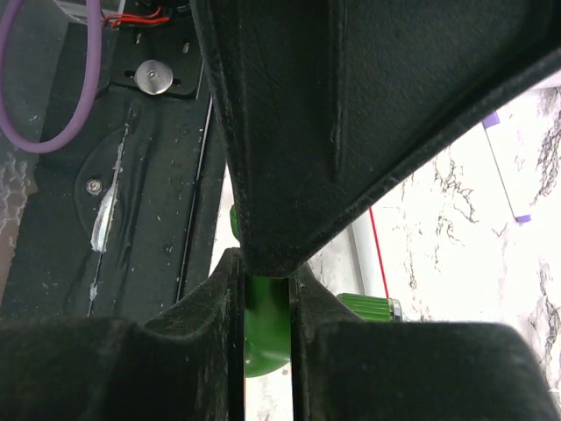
Input: Would the point at 41,22 be more than 100 mm from the camera in this shot? True or false?
Output: true
Input: Which is the more faraway one, the point at 468,311 or the point at 274,329? Reply in plain English.
Output: It would be the point at 468,311.
Input: distance the point at 461,290 and the point at 41,22
Roughly is fine. Reply in plain English.
Output: Estimated: 418 mm.
Input: Quick one: the point at 358,110 nearer the lens than the point at 354,238? True or false?
Output: true
Input: 600 mm — is the point at 386,261 closer than that to the camera? True or false?
Output: true
Input: Give me the range from the camera to the point at 461,290. Roughly is fine. Reply in plain English.
Output: It's about 296 mm away.
